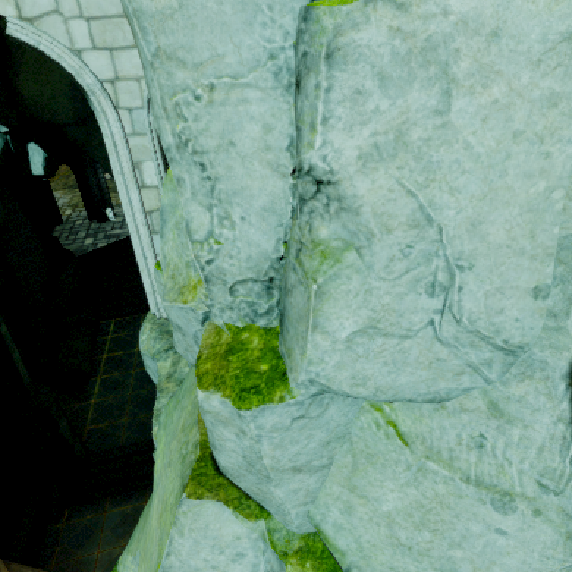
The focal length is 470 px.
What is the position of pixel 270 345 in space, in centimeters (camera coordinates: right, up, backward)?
(-8, -37, -318)

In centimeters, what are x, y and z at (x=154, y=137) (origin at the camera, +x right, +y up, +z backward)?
(-195, 229, -721)

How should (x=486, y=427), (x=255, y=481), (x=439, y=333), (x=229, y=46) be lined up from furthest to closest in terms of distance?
(x=255, y=481) → (x=486, y=427) → (x=439, y=333) → (x=229, y=46)

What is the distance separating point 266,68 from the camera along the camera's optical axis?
2401 mm

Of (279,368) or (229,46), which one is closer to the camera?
(229,46)

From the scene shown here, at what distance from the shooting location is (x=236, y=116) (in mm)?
2560

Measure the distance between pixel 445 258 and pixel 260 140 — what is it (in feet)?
3.97

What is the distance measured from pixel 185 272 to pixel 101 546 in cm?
1561

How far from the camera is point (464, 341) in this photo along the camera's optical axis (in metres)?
2.61

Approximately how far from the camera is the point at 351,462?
11.3 feet

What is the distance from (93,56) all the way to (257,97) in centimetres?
521

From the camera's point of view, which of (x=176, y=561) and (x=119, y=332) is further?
(x=119, y=332)

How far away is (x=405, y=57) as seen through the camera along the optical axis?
1.98 metres

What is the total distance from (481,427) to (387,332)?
904 mm

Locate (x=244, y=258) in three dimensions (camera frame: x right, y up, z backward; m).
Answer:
(-0.25, 0.19, -3.02)

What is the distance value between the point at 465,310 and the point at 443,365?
433 millimetres

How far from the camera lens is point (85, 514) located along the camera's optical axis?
17.1 meters

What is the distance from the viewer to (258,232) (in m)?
2.90

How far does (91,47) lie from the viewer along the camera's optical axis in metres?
6.48

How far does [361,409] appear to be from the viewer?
3.30 meters

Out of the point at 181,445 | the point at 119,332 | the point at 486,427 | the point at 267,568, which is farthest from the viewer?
the point at 119,332

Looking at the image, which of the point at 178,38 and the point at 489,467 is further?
the point at 489,467

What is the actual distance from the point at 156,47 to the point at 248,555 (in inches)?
139
